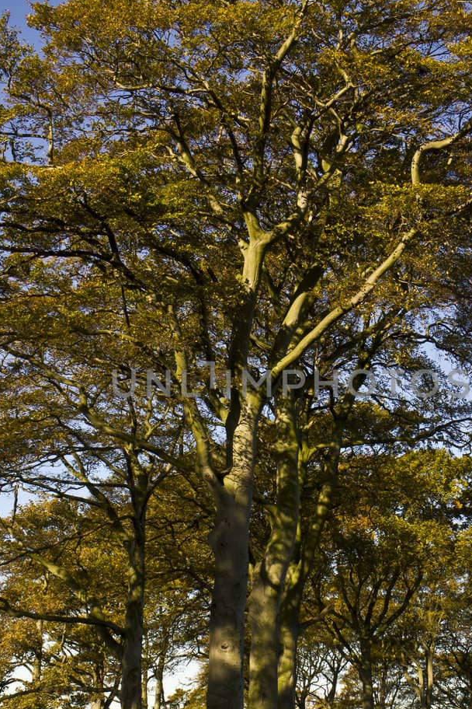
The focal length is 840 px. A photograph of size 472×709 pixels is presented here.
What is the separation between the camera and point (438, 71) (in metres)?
15.5

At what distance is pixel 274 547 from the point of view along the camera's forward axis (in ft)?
58.1

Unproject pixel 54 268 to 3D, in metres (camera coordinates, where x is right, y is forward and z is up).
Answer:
(-4.00, 18.99, 1.89)

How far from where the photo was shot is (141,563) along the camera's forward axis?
2217 centimetres

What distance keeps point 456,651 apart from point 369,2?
38.4 meters

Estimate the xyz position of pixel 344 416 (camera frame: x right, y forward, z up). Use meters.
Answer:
(2.72, 20.91, -1.55)

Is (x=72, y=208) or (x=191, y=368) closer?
(x=72, y=208)

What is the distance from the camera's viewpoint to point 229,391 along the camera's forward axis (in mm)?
19341

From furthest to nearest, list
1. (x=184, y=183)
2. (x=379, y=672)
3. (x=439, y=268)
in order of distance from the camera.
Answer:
(x=379, y=672) > (x=439, y=268) > (x=184, y=183)

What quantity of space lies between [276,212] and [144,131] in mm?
4163

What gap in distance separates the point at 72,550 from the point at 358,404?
1055 cm

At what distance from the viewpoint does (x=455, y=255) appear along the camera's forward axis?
59.1 ft

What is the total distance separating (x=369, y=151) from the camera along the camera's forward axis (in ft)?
62.7

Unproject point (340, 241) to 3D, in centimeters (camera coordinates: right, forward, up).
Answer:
(215, 1723, 231)

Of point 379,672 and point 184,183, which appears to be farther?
point 379,672

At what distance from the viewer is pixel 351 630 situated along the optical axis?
36.5 m

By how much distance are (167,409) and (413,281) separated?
7.40 m

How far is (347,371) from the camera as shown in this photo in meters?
21.5

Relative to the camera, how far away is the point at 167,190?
14.1 m

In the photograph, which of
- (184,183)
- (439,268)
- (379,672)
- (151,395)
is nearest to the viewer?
(184,183)

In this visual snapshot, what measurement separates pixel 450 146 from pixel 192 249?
21.1 feet

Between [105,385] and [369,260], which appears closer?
[369,260]

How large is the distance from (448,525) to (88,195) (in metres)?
18.3
